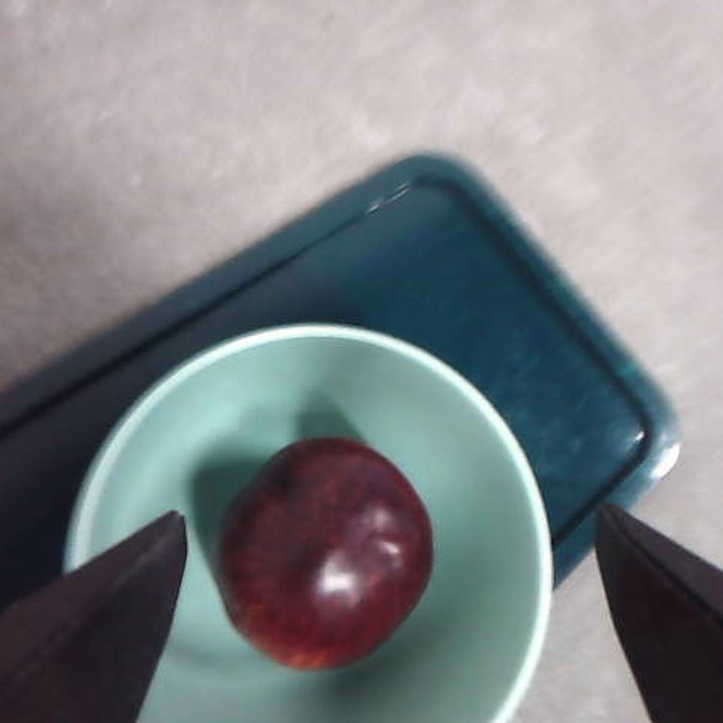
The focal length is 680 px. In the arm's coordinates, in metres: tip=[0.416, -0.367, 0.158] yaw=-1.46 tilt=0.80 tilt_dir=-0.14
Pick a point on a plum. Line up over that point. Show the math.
Plum: pixel (326, 552)
Going straight down, the gripper lands at: (345, 565)
Error right in the image ≈ -0.005 m
Error up in the image ≈ 0.004 m
Image right, in the arm's axes = (cos(yaw), sin(yaw)) = (cos(-1.46), sin(-1.46)) = (0.111, -0.994)
Image up, in the arm's axes = (-sin(yaw), cos(yaw)) = (0.994, 0.111)
Move = error right · image right + error up · image up = -0.005 · (0.111, -0.994) + 0.004 · (0.994, 0.111) = (0.003, 0.005) m
Target = tip + move = (0.416, -0.367) + (0.003, 0.005) = (0.419, -0.362) m
Length of the move = √(0.003² + 0.005²) = 0.006 m
Lined up before moving (within 0.02 m)? 0.006 < 0.02, so yes
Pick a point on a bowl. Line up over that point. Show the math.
Bowl: pixel (479, 451)
Going straight down, the gripper lands at: (345, 565)
Error right in the image ≈ 0.042 m
Error up in the image ≈ 0.035 m
Image right, in the arm's axes = (cos(yaw), sin(yaw)) = (cos(-1.46), sin(-1.46)) = (0.111, -0.994)
Image up, in the arm's axes = (-sin(yaw), cos(yaw)) = (0.994, 0.111)
Move = error right · image right + error up · image up = 0.042 · (0.111, -0.994) + 0.035 · (0.994, 0.111) = (0.039, -0.038) m
Target = tip + move = (0.416, -0.367) + (0.039, -0.038) = (0.455, -0.405) m
Length of the move = √(0.039² + (-0.038)²) = 0.054 m
Lined up before moving (within 0.02 m)? 0.054 ≥ 0.02, so no
